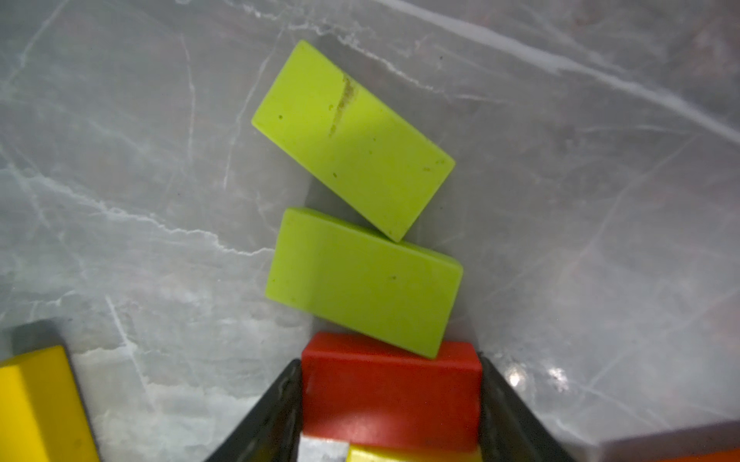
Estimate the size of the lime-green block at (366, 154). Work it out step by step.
True span ≈ 6.0 cm
Edges: (275, 81), (427, 203)
Apparent span = √((427 - 275)² + (203 - 81)²) = 195 px
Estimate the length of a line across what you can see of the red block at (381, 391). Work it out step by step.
True span ≈ 5.7 cm
Edges: (303, 386), (479, 399)
Apparent span = √((479 - 303)² + (399 - 386)²) = 176 px
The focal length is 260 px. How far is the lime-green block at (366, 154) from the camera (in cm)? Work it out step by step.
Distance = focal length · true span / apparent span = 260 · 6.0 / 195 = 8.0 cm
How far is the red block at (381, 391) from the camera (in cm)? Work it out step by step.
Distance = focal length · true span / apparent span = 260 · 5.7 / 176 = 8.4 cm
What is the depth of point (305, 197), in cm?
9.8
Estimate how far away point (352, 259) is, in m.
0.084
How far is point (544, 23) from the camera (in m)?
0.086
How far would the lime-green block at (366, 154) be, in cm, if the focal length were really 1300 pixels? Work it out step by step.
Distance = focal length · true span / apparent span = 1300 · 6.0 / 195 = 40.0 cm
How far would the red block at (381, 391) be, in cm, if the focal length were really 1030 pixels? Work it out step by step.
Distance = focal length · true span / apparent span = 1030 · 5.7 / 176 = 33.4 cm
